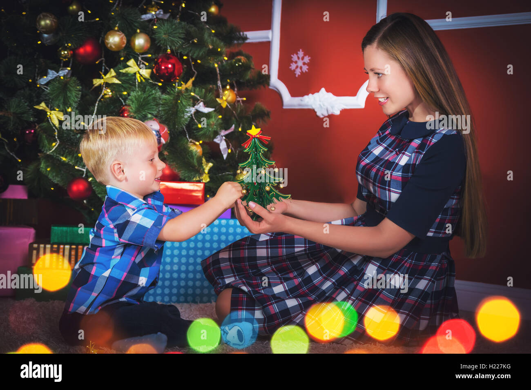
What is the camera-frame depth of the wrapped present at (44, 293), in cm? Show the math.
Edges: (16, 273), (71, 281)
Real size across the view ~ 22.2 cm
Size in pixels = sqrt((71 - 16)**2 + (281 - 273)**2) = 56 px
Focal length ~ 420 px
Depth = focal length * real size / size in pixels = 420 * 22.2 / 56 = 166.5 cm
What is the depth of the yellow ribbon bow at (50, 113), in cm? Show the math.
Edges: (34, 105), (58, 126)
Real size across the view ~ 13.7 cm
Size in pixels = sqrt((58 - 34)**2 + (126 - 105)**2) = 32 px
Depth = focal length * real size / size in pixels = 420 * 13.7 / 32 = 179.8 cm
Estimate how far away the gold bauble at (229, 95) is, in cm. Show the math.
Edges: (229, 88), (229, 104)
Real size across the view ~ 8.1 cm
Size in pixels = 104 - 88 = 16 px
Depth = focal length * real size / size in pixels = 420 * 8.1 / 16 = 212.6 cm
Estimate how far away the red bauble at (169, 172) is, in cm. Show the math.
Edges: (160, 177), (179, 177)
Real size across the view ~ 8.8 cm
Size in pixels = 179 - 160 = 19 px
Depth = focal length * real size / size in pixels = 420 * 8.8 / 19 = 194.5 cm
